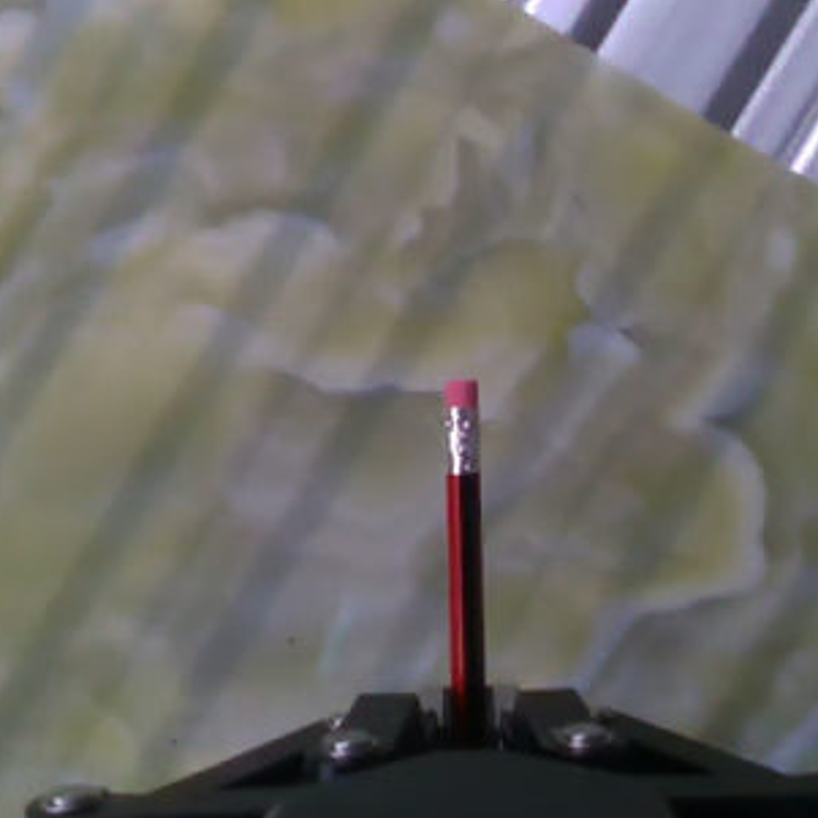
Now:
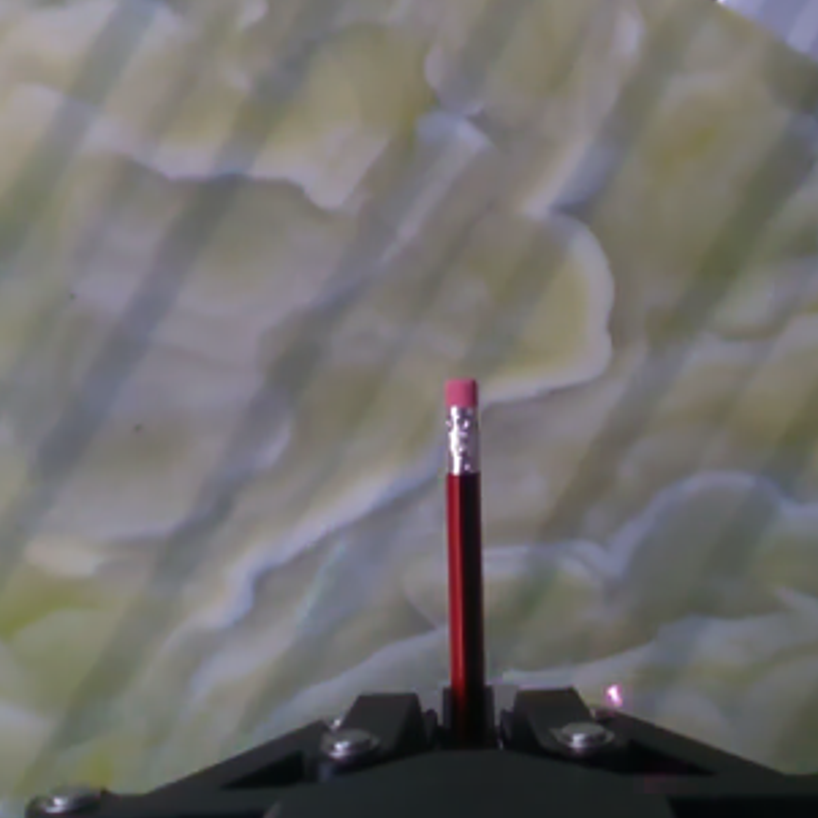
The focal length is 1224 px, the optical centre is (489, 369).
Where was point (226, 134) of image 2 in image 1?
[381, 349]
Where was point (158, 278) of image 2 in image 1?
[314, 491]
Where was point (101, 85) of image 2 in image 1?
[259, 302]
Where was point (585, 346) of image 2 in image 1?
[738, 557]
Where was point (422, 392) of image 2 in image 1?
[573, 602]
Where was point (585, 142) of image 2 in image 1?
[738, 355]
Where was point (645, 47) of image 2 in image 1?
[797, 261]
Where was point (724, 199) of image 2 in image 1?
out of view
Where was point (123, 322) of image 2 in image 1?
[279, 534]
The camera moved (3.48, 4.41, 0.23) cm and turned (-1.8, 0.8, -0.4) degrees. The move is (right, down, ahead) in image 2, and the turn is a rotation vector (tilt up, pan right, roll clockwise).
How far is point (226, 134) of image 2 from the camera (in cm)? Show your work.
Same point in image 1: (381, 349)
Lens distortion: small
Corrected for the turn = (381, 349) rotated by (1.8, -0.8, 0.4) degrees = (364, 310)
Parallax in y = 310 - 134 = 176 px
Pixels from centre = 310 - 369 = -59 px
Depth = (focal length * move down - pixels from centre * move ahead) / parallax = (1224 * 4.41 - (-59) * 0.23) / 176 = (5397.84 - (-13.57)) / 176 = 5411.41 / 176 = 30.7 cm
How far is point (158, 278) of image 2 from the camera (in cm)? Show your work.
Same point in image 1: (314, 491)
Lens distortion: small
Corrected for the turn = (314, 491) rotated by (1.8, -0.8, 0.4) degrees = (296, 451)
Parallax in y = 451 - 278 = 173 px
Pixels from centre = 451 - 369 = 82 px
Depth = (focal length * move down - pixels from centre * move ahead) / parallax = (1224 * 4.41 - 82 * 0.23) / 173 = (5397.84 - 18.86) / 173 = 5378.98 / 173 = 31.1 cm
